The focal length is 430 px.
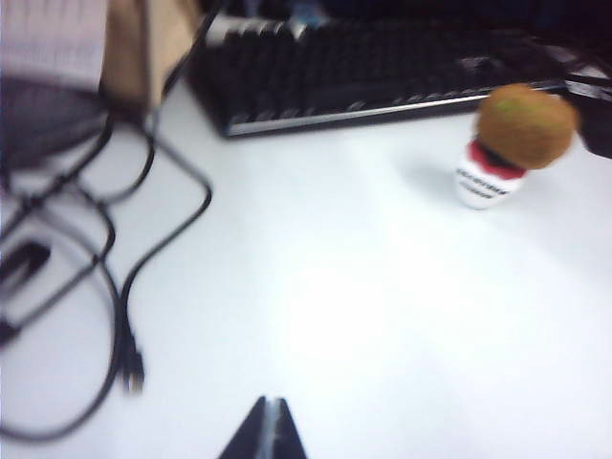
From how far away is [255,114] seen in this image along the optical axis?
0.374 meters

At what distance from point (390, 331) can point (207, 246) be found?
134 mm

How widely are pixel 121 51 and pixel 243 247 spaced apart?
16.9cm

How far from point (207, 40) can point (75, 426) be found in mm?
353

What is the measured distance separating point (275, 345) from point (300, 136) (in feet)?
0.713

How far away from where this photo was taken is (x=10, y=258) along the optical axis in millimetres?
249

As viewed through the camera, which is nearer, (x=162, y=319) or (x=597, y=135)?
(x=162, y=319)

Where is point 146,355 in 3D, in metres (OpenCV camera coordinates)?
(-0.090, 0.067, 0.234)

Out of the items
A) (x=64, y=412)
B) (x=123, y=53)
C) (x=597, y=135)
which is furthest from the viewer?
(x=597, y=135)

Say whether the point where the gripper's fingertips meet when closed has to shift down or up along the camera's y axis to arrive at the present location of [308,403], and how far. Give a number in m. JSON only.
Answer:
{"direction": "down", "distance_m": 0.054}

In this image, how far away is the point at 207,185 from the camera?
0.333 meters

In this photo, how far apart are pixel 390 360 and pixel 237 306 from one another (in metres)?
0.098

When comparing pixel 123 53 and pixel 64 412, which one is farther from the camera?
pixel 123 53

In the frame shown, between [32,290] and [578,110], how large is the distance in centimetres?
60.9

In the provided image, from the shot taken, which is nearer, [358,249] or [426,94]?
[358,249]

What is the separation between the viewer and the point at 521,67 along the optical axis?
1.669ft

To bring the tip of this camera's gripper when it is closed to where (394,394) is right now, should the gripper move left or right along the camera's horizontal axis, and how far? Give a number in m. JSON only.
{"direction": "right", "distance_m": 0.054}

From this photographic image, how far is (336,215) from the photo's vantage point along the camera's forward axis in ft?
1.113

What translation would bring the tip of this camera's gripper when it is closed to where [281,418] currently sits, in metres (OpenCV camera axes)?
(0.003, -0.001, -0.009)

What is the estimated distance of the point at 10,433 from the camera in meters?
0.197

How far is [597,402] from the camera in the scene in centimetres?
26.7

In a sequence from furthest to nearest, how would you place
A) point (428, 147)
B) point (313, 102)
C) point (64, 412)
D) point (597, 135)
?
1. point (597, 135)
2. point (428, 147)
3. point (313, 102)
4. point (64, 412)

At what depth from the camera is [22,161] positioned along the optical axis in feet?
1.010

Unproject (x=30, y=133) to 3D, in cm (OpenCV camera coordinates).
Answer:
(-20.0, -6.9, 30.7)

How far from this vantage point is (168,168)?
34.1cm

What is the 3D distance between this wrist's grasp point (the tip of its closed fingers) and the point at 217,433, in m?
0.140

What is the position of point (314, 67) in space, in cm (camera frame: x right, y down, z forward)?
(0.0, -15.8, 42.2)
